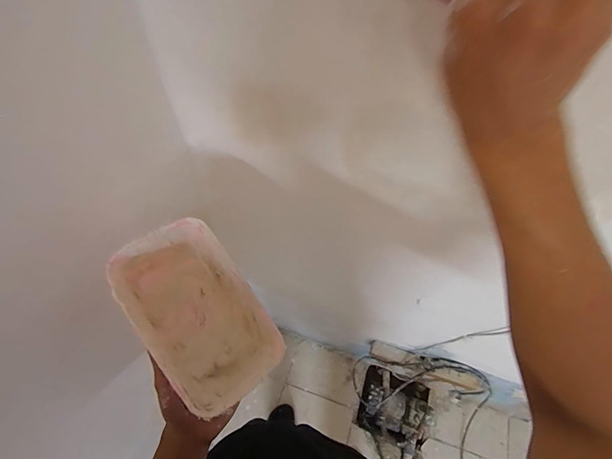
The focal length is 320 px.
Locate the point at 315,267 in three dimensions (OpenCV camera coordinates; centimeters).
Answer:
(2.5, 9.7, 79.7)

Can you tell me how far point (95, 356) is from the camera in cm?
46.6

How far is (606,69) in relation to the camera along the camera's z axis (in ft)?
0.762

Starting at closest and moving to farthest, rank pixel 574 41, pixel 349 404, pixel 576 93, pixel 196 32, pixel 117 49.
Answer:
1. pixel 574 41
2. pixel 576 93
3. pixel 117 49
4. pixel 196 32
5. pixel 349 404

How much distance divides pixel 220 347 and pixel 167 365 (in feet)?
0.250

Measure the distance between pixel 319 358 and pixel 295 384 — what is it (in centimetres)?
13.6

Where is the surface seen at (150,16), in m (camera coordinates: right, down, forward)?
(-0.168, -0.230, 0.341)

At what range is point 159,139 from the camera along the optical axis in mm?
454

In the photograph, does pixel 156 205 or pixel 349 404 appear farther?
pixel 349 404

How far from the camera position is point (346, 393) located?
1233 mm

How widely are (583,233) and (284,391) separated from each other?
1.273m

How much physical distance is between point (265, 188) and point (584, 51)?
0.521m

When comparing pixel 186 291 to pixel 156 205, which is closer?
pixel 186 291

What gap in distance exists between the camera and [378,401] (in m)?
1.222

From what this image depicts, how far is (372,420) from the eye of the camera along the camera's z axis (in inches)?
47.37

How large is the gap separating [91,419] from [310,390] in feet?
3.183

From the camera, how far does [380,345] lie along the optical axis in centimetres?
101.7

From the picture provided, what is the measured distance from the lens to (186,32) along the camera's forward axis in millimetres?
375

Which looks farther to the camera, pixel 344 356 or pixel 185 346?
pixel 344 356

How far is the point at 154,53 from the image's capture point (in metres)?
0.373

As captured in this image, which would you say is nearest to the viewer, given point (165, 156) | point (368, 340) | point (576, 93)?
point (576, 93)

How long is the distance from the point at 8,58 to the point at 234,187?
0.360m

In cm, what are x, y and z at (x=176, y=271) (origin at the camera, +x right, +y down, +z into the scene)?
(-15.6, 5.0, 38.0)
